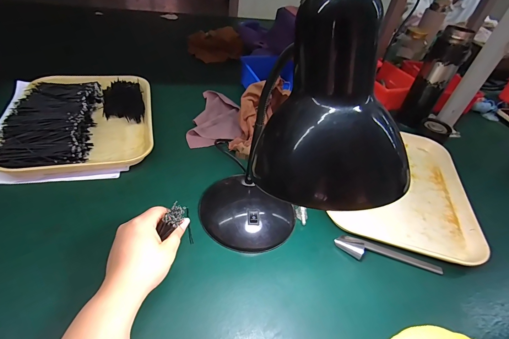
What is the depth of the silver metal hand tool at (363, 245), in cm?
37.5
